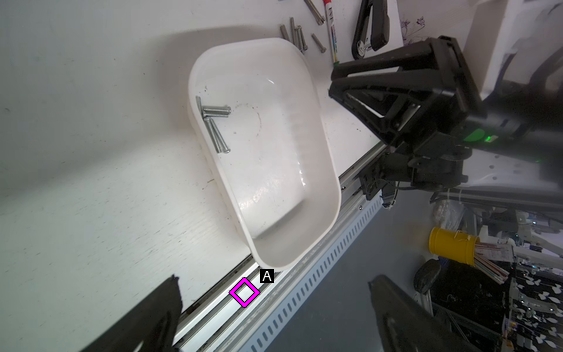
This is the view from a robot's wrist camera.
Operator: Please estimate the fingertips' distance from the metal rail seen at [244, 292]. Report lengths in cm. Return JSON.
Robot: {"answer_cm": 22.5}
